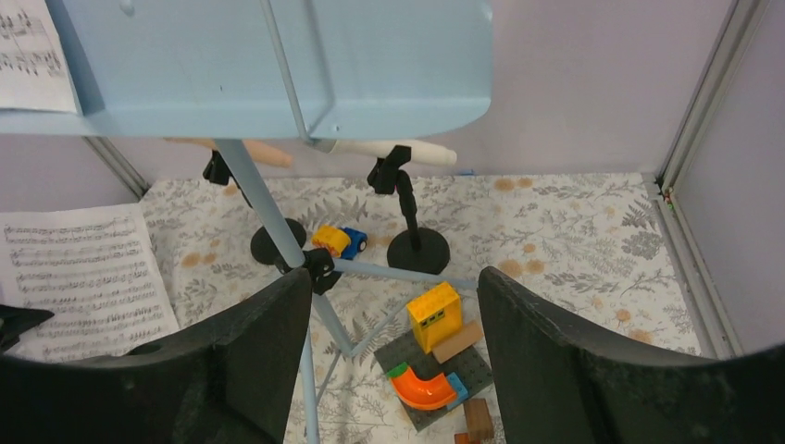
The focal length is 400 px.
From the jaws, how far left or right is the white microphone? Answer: 4.5 centimeters right
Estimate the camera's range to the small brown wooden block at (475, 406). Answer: 50.4 centimeters
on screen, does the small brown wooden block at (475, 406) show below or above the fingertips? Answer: below
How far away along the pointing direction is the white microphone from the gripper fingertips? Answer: 35.1 centimeters
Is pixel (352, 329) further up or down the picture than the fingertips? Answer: down
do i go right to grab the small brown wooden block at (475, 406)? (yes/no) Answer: yes
